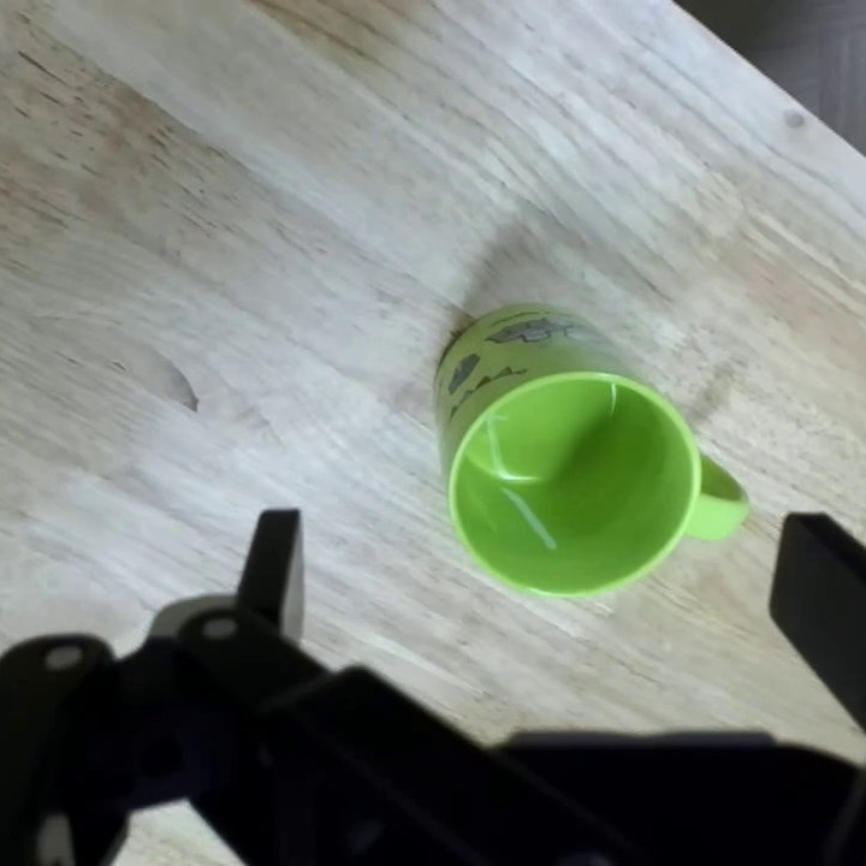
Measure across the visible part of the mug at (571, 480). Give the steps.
Actual size ≈ 12.0 cm
Opposite edges: (452, 339), (648, 571)
Apparent size = √((648 - 452)² + (571 - 339)²) = 304 px
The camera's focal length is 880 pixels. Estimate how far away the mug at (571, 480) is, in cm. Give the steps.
Distance from the camera = focal length × actual size / apparent size = 880 × 12.0 / 304 = 34.7 cm
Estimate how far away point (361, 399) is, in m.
0.388
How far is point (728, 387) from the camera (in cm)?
38.6
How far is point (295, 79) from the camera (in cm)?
33.8
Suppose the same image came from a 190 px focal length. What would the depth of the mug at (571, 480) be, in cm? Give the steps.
Distance from the camera = focal length × actual size / apparent size = 190 × 12.0 / 304 = 7.5 cm
